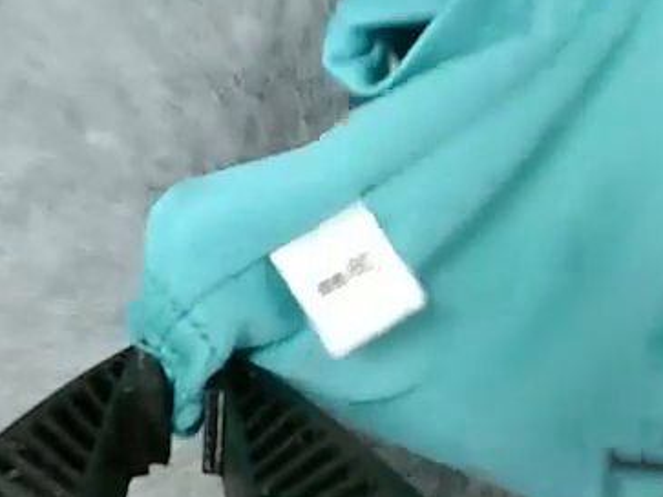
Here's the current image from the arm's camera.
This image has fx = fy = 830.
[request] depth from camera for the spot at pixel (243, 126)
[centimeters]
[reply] Close to 15.9 centimeters.
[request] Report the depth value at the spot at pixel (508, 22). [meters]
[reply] 0.137 meters from the camera.
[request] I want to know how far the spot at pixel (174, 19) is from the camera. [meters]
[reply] Approximately 0.153 meters.
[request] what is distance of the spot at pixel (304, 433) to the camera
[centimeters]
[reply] Looks like 10.8 centimeters.
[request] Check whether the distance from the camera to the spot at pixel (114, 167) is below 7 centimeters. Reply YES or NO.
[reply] NO
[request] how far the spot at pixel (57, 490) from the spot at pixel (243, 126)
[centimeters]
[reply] approx 8.5 centimeters
